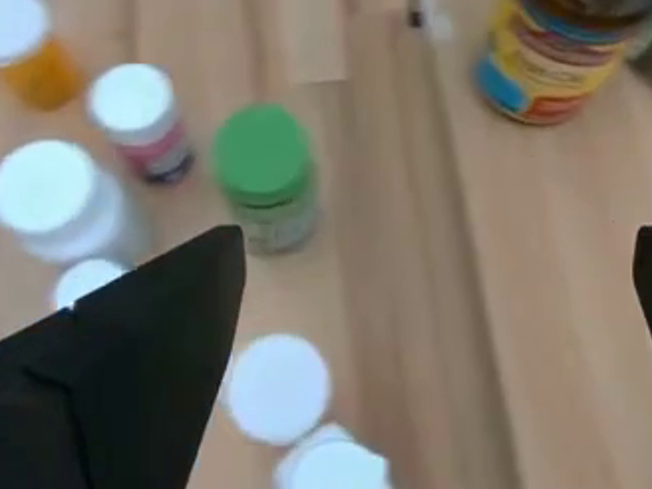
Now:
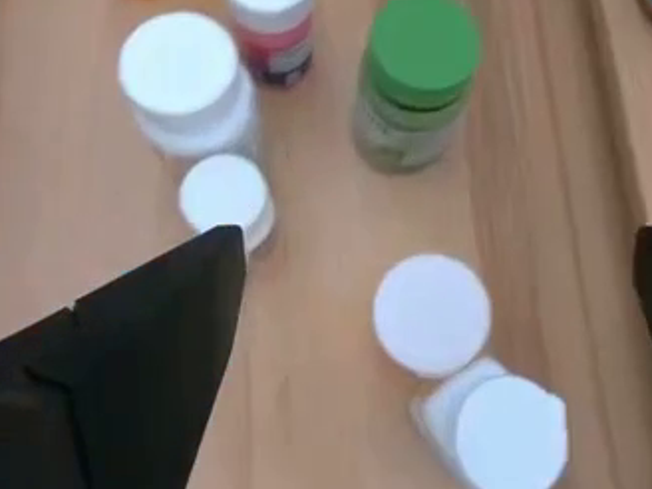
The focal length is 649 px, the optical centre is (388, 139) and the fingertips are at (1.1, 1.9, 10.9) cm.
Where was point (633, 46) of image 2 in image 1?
[470, 128]
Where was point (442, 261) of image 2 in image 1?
[287, 340]
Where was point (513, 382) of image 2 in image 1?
[341, 446]
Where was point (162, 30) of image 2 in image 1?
[27, 159]
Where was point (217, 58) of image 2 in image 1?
[75, 180]
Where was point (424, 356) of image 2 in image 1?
[270, 427]
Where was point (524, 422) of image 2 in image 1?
[346, 482]
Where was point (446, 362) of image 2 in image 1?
[289, 431]
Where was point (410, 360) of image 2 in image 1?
[258, 431]
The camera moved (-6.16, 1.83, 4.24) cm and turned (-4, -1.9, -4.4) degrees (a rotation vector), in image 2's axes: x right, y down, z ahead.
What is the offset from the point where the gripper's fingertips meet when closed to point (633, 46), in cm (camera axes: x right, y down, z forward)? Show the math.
In image 1: (470, 128)
Lens distortion: small
Corrected for the turn = (470, 128) rotated by (4, 1.9, 4.4) degrees = (495, 90)
Parallax in x = 495 − 633 = -138 px
Pixels from centre = 495 − 388 = 107 px
Depth = (focal length × move right − pixels from centre × move ahead) ÷ parallax = (649 × (-6.16) − 107 × 4.24) ÷ (-138) = (-3997.84 − 453.68) ÷ (-138) = -4451.52 ÷ (-138) = 32.3 cm
Right of the camera = (x − centre x) × depth ÷ focal length = (633 − 388) × 32.3 ÷ 649 = 12.2 cm
Down from the camera = (y − centre y) × depth ÷ focal length = (46 − 139) × 32.3 ÷ 649 = -4.6 cm
From the fingertips = (right, down, depth) − fingertips = (12.2, -4.6, 32.3) − (1.1, 1.9, 10.9) = (11.1, -6.5, 21.4) cm
Between the fingers? no
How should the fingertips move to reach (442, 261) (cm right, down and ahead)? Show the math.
In image 1: (287, 340)
Lens distortion: small
Corrected for the turn = (287, 340) rotated by (4, 1.9, 4.4) degrees = (298, 283)
Parallax in x = 298 − 442 = -144 px
Pixels from centre = 298 − 388 = -90 px
Depth = (focal length × move right − pixels from centre × move ahead) ÷ parallax = (649 × (-6.16) − (-90) × 4.24) ÷ (-144) = (-3997.84 − (-381.6)) ÷ (-144) = -3616.24 ÷ (-144) = 25.1 cm
Right of the camera = (x − centre x) × depth ÷ focal length = (442 − 388) × 25.1 ÷ 649 = 2.1 cm
Down from the camera = (y − centre y) × depth ÷ focal length = (261 − 139) × 25.1 ÷ 649 = 4.7 cm
From the fingertips = (right, down, depth) − fingertips = (2.1, 4.7, 25.1) − (1.1, 1.9, 10.9) = (1.0, 2.8, 14.2) cm
Between the fingers? no
